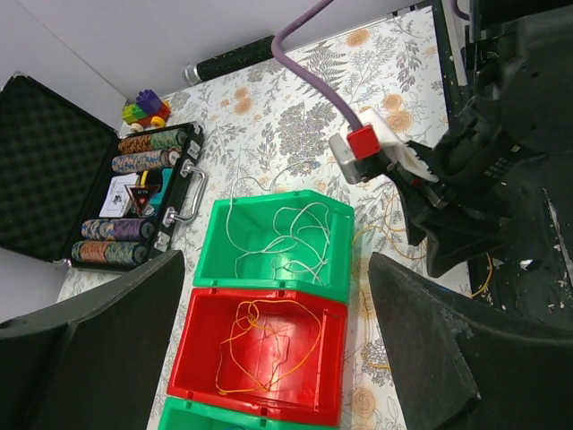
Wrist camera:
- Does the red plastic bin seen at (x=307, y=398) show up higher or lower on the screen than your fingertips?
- lower
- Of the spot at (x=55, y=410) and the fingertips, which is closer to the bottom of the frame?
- the spot at (x=55, y=410)
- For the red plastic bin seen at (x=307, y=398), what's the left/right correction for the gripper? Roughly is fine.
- 3 centimeters to the right
